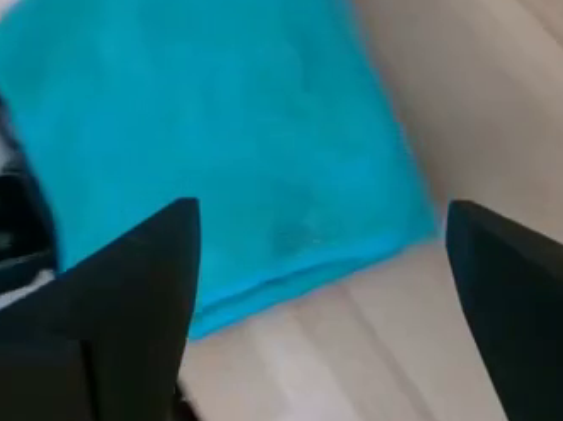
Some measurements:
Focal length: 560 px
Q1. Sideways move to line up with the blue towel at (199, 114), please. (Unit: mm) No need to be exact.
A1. Left 39 mm

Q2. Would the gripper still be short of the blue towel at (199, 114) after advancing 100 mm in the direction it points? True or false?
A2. False

